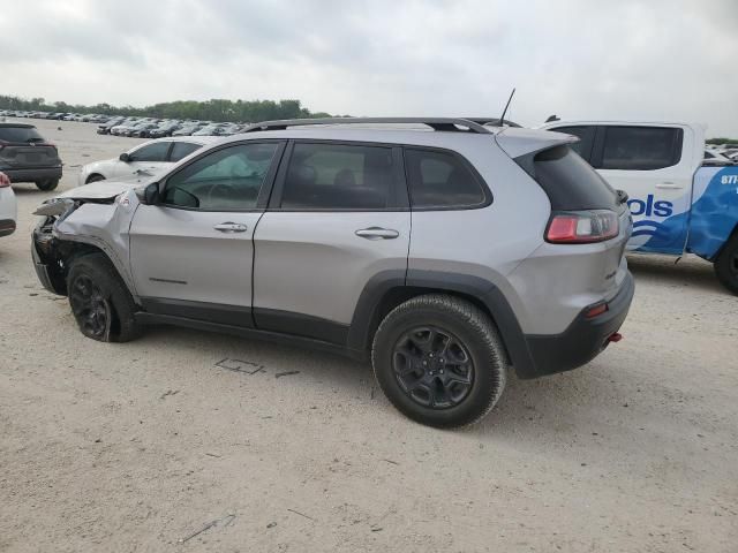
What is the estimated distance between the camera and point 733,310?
6105 millimetres

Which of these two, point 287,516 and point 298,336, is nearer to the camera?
point 287,516

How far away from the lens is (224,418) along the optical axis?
3.59 meters

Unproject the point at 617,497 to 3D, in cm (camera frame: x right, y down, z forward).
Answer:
(119, 106, 292)

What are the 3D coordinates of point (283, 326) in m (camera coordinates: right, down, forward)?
(-0.55, 0.32, 3.91)

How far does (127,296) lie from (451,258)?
2589 mm

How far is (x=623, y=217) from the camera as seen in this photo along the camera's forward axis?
145 inches

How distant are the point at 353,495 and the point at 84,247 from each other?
3145mm

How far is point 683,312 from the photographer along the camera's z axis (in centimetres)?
598

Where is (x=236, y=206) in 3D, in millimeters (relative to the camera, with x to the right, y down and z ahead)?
(-870, -459, 4016)

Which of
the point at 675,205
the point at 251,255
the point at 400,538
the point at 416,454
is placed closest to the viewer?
the point at 400,538

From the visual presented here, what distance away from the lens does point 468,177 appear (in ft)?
11.0

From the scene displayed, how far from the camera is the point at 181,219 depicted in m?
4.17

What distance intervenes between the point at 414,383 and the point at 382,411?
1.22 ft

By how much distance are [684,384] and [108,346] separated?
4.22 m

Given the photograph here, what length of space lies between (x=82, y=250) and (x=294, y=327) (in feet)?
6.85

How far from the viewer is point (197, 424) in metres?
3.52

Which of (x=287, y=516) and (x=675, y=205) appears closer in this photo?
(x=287, y=516)

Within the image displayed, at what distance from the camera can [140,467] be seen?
3062 millimetres

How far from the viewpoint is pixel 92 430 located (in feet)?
11.2

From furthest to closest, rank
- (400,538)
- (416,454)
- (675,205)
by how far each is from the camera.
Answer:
(675,205) > (416,454) > (400,538)

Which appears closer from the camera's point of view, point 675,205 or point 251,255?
point 251,255

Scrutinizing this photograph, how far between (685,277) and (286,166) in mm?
5859
